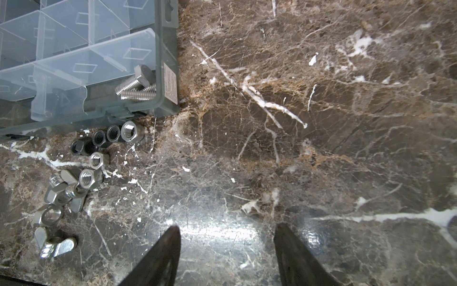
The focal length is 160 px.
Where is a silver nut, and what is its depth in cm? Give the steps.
Location: (99, 161)
Opposite edges: (89, 160), (109, 160)
Apparent span = 109 - 89 = 20 px
True span ≈ 2.5 cm
Distance = focal length × true span / apparent span = 160 × 2.5 / 20 = 20.0 cm
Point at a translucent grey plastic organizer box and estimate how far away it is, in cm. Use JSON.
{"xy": [57, 69], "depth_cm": 19.1}
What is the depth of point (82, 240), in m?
0.21
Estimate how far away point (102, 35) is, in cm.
18.1
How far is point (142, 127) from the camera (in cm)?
20.4
